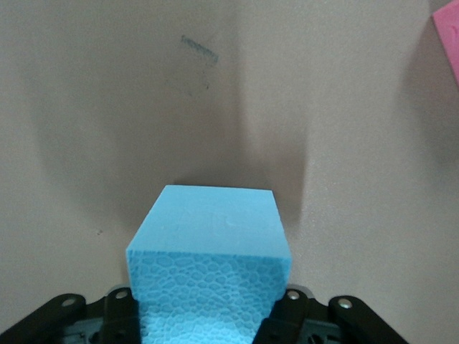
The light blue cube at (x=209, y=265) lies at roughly 10 centimetres from the camera.
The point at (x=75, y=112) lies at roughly 15 centimetres from the camera.
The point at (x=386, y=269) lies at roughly 17 centimetres from the camera.
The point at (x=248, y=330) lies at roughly 11 centimetres from the camera.
